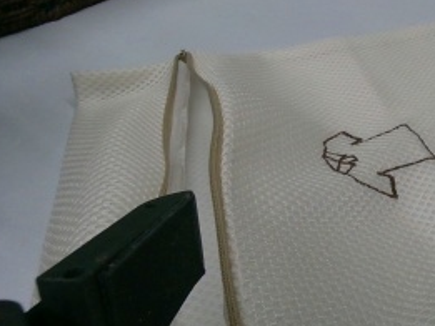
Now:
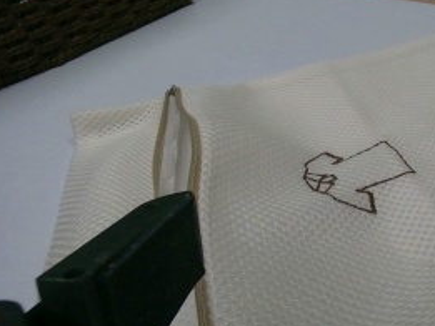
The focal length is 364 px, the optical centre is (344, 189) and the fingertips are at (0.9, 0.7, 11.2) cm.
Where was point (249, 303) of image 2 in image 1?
[275, 285]
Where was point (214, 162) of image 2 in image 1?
[236, 133]
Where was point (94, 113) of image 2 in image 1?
[97, 74]
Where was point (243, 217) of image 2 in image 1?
[265, 194]
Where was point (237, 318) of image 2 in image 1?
[264, 300]
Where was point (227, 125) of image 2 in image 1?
[246, 96]
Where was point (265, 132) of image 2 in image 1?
[284, 106]
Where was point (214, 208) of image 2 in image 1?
[236, 182]
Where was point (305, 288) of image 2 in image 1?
[330, 272]
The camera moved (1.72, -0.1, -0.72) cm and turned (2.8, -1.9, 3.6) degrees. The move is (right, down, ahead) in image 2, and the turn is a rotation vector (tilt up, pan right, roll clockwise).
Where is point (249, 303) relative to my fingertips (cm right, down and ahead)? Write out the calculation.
Same point in image 1: (275, 285)
Lens distortion: small
With the camera's turn undone = (275, 285) rotated by (-2.8, 1.9, -3.6) degrees = (293, 308)
Shift in x = 293 - 249 = 44 px
Pixels from centre = 293 - 344 = -51 px
Depth = (focal length * move right - pixels from centre * move ahead) / shift = (364 * 1.72 - (-51) * (-0.72)) / 44 = (626.08 - 36.72) / 44 = 589.36 / 44 = 13.4 cm
Right of the camera = (x - centre x) * depth / focal length = (249 - 344) * 13.4 / 364 = -3.5 cm
Down from the camera = (y - centre y) * depth / focal length = (303 - 189) * 13.4 / 364 = 4.2 cm
From the fingertips = (right, down, depth) - fingertips = (-3.5, 4.2, 13.4) - (0.9, 0.7, 11.2) = (-4.4, 3.5, 2.2) cm
Between the fingers? no
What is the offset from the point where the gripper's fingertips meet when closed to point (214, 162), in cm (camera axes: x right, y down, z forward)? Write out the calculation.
Same point in image 1: (236, 133)
Lens distortion: small
With the camera's turn undone = (236, 133) rotated by (-2.8, 1.9, -3.6) degrees = (247, 158)
Shift in x = 247 - 214 = 33 px
Pixels from centre = 247 - 344 = -97 px
Depth = (focal length * move right - pixels from centre * move ahead) / shift = (364 * 1.72 - (-97) * (-0.72)) / 33 = (626.08 - 69.84) / 33 = 556.24 / 33 = 16.9 cm
Right of the camera = (x - centre x) * depth / focal length = (214 - 344) * 16.9 / 364 = -6.0 cm
Down from the camera = (y - centre y) * depth / focal length = (162 - 189) * 16.9 / 364 = -1.3 cm
From the fingertips = (right, down, depth) - fingertips = (-6.0, -1.3, 16.9) - (0.9, 0.7, 11.2) = (-6.9, -2.0, 5.7) cm
Between the fingers? no
